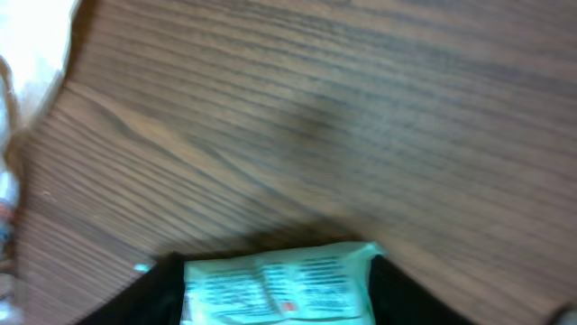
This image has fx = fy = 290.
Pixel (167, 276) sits 77 millimeters from the camera.
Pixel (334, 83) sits 155 millimeters from the camera.
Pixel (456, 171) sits 151 millimeters from the camera.
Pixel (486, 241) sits 151 millimeters from the camera.
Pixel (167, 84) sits 164 millimeters from the camera.
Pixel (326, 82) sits 156 millimeters from the camera.
